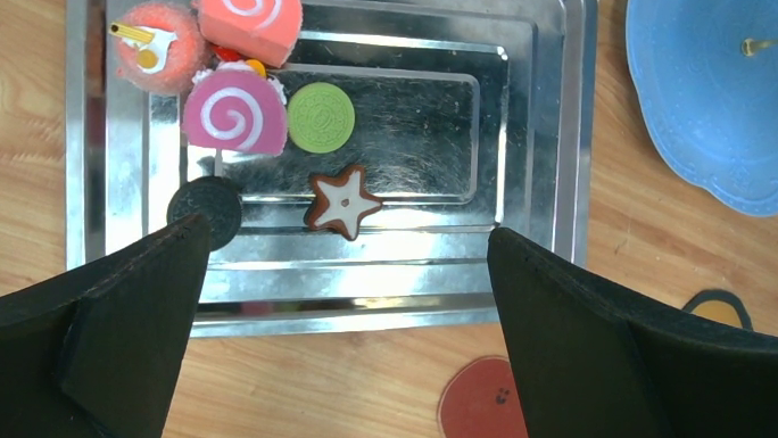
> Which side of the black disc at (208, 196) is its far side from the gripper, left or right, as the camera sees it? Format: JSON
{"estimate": "left"}
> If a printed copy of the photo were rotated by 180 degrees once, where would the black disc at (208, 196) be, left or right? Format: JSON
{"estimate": "right"}
